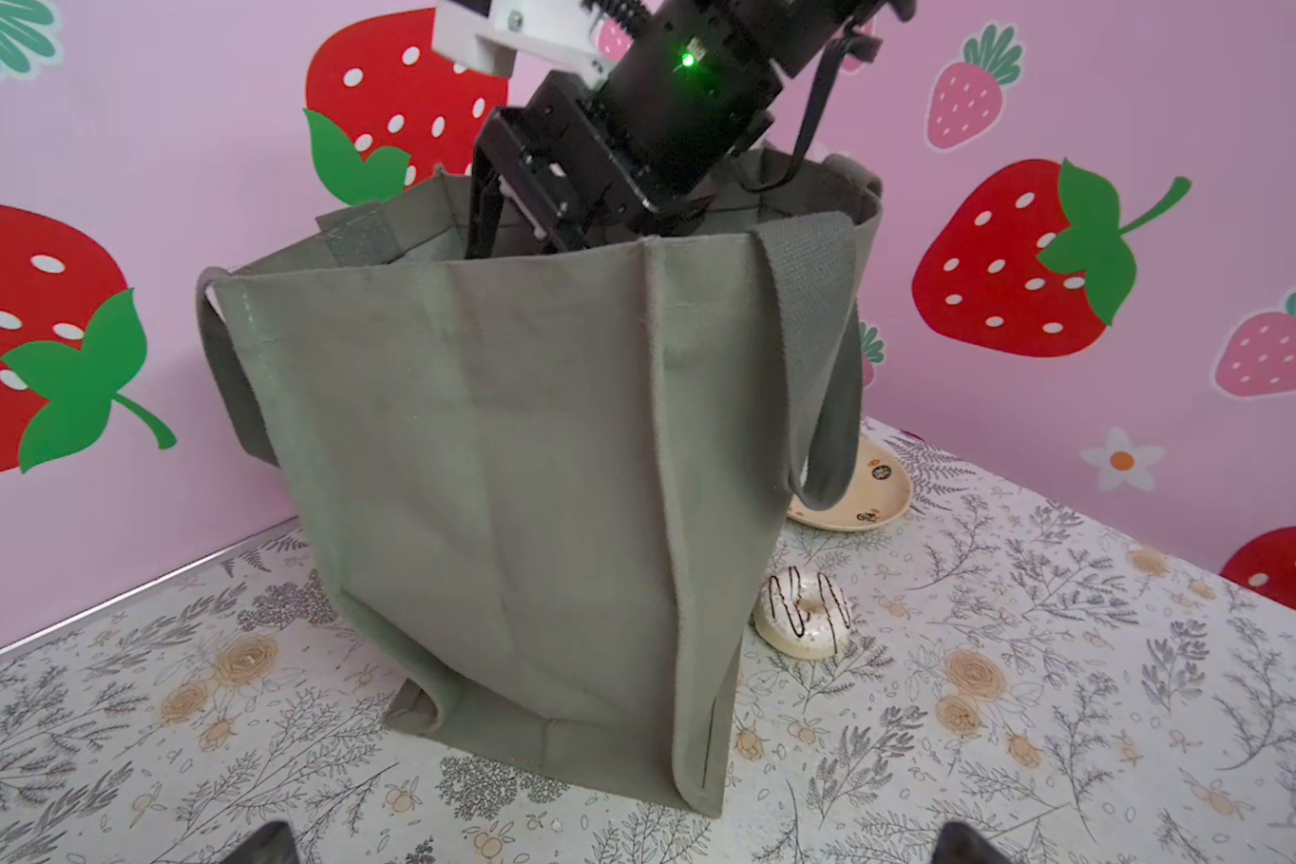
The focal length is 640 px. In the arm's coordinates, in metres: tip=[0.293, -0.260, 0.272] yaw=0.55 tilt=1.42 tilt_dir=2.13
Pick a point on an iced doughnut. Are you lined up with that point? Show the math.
Iced doughnut: at (804, 612)
Where the gripper would land, going straight down: below the picture
Error right in the picture ≈ 0.122 m
Error up in the picture ≈ 0.264 m
Picture right, in the arm's axes = (cos(yaw), sin(yaw)) = (cos(0.55), sin(0.55)) = (0.853, 0.523)
Picture up, in the arm's axes = (-sin(yaw), cos(yaw)) = (-0.523, 0.853)
Move = error right × picture right + error up × picture up = 0.122 × (0.853, 0.523) + 0.264 × (-0.523, 0.853) = (-0.034, 0.289) m
Target = tip + move = (0.293, -0.260) + (-0.034, 0.289) = (0.259, 0.029) m
Length of the move = √((-0.034)² + 0.289²) = 0.291 m
Lined up (within 0.02 m)? 0.291 ≥ 0.02, so no
